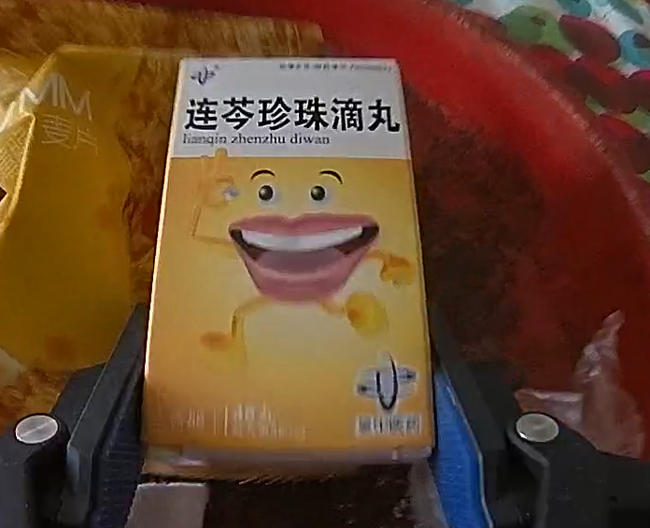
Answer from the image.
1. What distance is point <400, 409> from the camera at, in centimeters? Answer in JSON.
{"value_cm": 10}
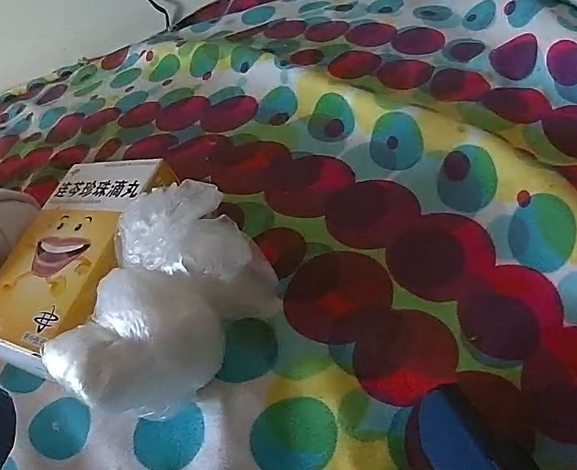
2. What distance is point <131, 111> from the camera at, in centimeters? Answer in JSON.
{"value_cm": 27}
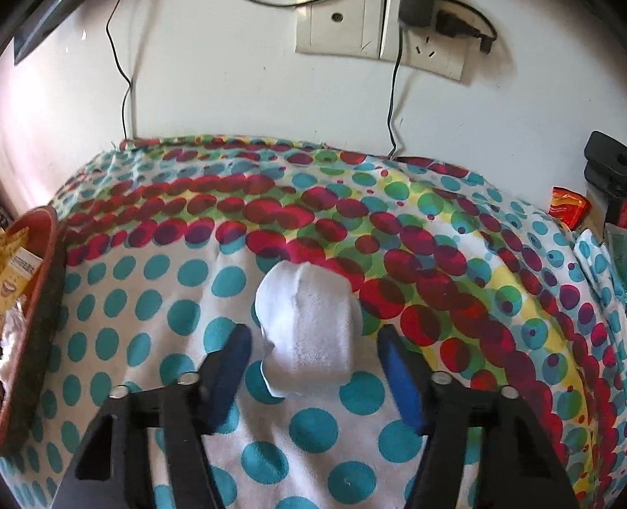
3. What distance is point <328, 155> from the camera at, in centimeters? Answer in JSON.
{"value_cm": 27}
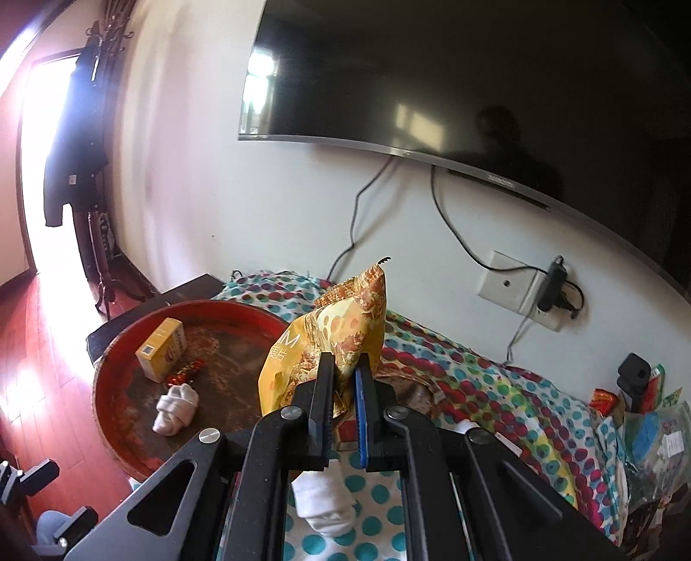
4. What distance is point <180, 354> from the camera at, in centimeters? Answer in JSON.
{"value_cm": 34}
